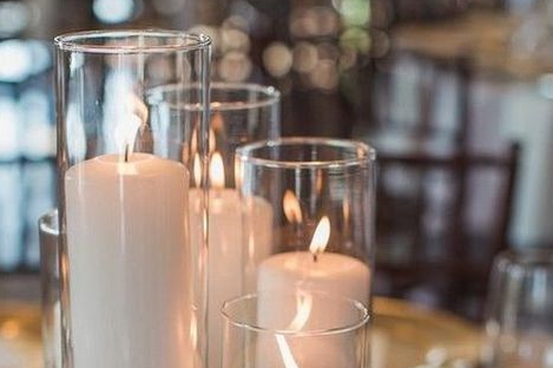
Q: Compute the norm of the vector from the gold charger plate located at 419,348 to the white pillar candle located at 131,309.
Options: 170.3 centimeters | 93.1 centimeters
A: 93.1 centimeters
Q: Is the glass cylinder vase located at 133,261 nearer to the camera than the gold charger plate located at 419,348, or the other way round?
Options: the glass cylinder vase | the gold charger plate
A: the glass cylinder vase
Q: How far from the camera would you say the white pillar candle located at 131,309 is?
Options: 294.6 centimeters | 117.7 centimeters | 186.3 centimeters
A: 117.7 centimeters
